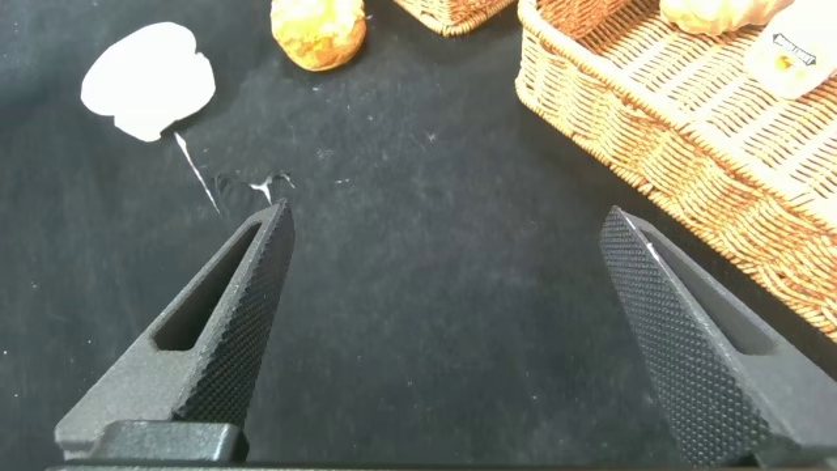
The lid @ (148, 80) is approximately 9 centimeters in width.
